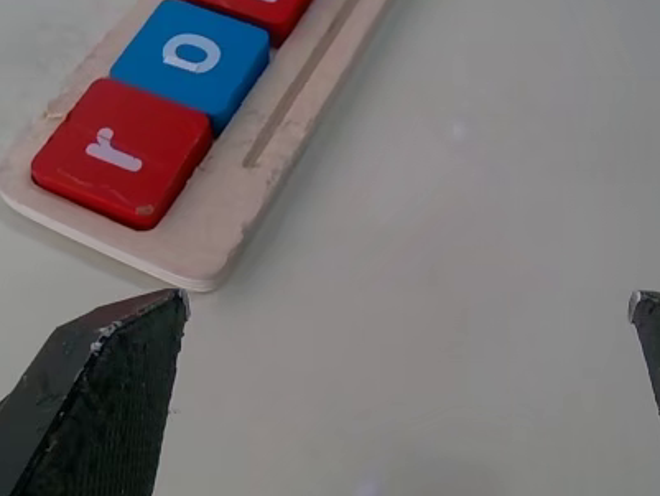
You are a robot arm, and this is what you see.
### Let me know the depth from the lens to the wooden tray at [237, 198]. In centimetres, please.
15.3cm

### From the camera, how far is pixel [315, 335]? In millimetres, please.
144mm

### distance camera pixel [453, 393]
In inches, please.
5.5in

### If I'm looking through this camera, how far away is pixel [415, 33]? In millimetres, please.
189mm

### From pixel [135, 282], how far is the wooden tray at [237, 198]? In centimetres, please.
3.0cm

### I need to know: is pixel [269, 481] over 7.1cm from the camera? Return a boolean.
true

